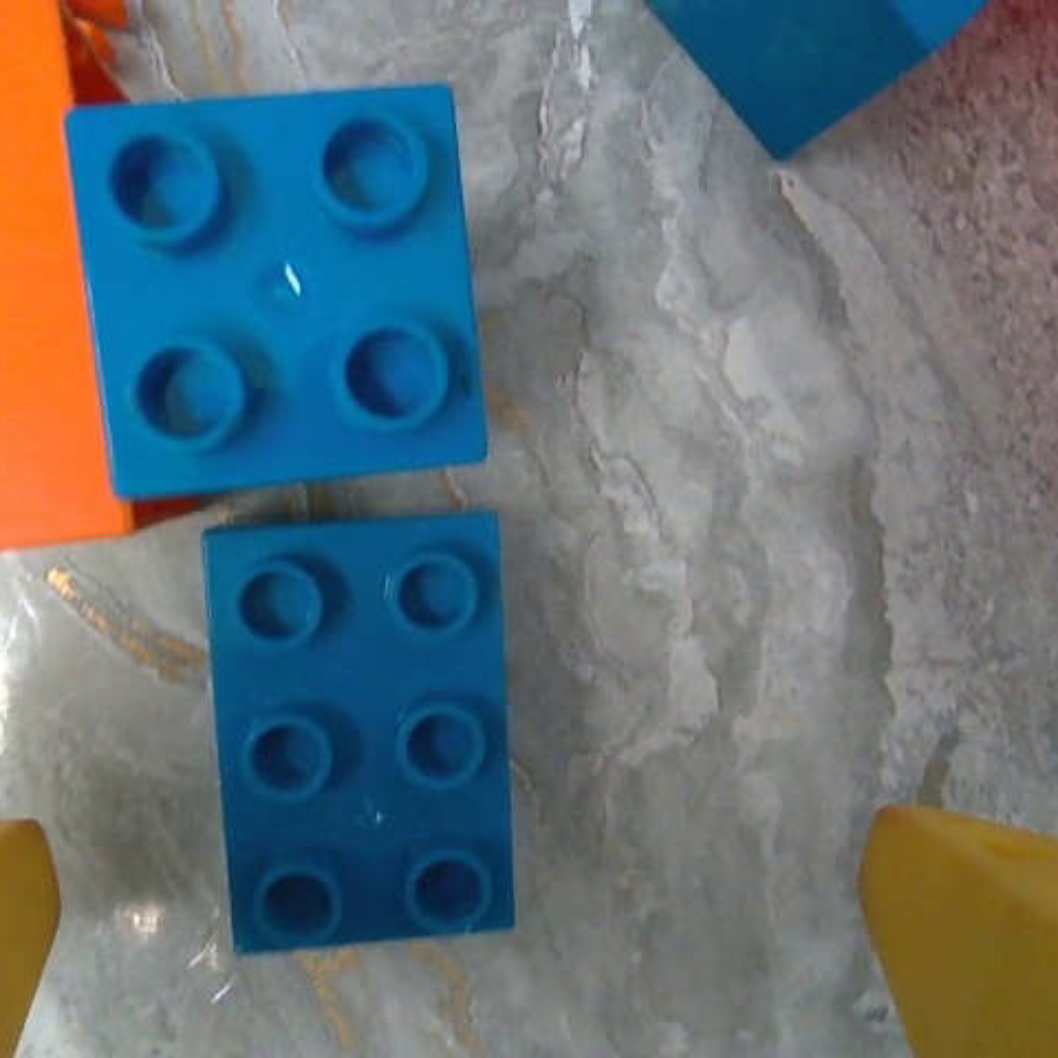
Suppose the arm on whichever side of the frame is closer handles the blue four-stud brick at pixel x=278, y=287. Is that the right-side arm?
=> No
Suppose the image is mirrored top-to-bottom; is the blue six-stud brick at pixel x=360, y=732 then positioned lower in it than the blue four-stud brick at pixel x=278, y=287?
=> No
